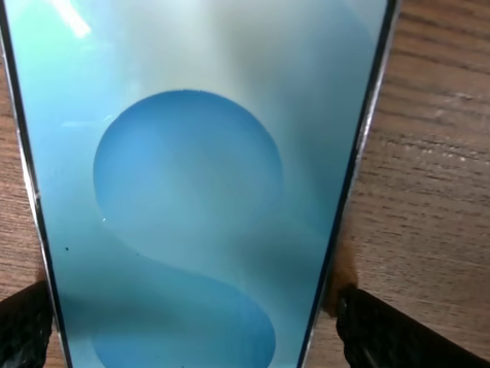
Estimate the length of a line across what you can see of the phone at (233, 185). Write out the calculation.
True span ≈ 7.7 cm
Edge pixels: (27, 185), (349, 185)
Span in the image = 349 − 27 = 322 px
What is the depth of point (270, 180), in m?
0.08
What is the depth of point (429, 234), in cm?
8.8
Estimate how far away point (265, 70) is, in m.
0.07
